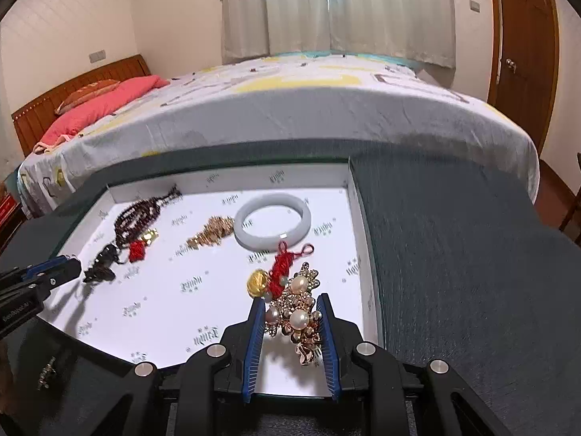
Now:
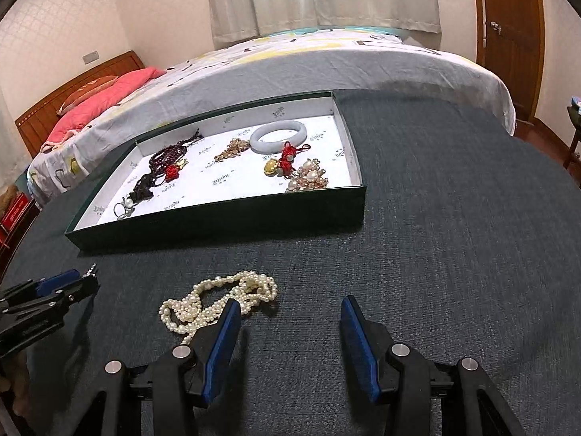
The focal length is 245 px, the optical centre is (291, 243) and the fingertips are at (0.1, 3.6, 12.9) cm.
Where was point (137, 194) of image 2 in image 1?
[97, 273]
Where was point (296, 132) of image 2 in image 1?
[297, 217]
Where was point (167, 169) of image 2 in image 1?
[133, 243]
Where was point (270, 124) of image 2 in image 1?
[264, 194]
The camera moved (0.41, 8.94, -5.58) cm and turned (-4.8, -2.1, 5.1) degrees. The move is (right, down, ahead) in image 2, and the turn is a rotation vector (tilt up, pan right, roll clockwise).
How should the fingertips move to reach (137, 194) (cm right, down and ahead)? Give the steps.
Match in image 1: (97, 273)
Lens distortion: too large to triangulate
Estimated depth ≈ 24.7 cm
Right of the camera ≈ -18.4 cm
Down from the camera ≈ -5.8 cm
From the fingertips = (right, down, depth) − fingertips = (-18.4, -5.8, 24.7) − (0.1, 3.6, 12.9) = (-18.5, -9.4, 11.8) cm
Is that point where the fingertips would close? no
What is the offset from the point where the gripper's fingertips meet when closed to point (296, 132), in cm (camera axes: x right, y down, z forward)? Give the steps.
Match in image 1: (297, 217)
Lens distortion: too large to triangulate
Estimated depth ≈ 27.7 cm
Right of the camera ≈ 0.6 cm
Down from the camera ≈ -13.5 cm
From the fingertips = (right, down, depth) − fingertips = (0.6, -13.5, 27.7) − (0.1, 3.6, 12.9) = (0.5, -17.1, 14.8) cm
Is that point where the fingertips would close? no
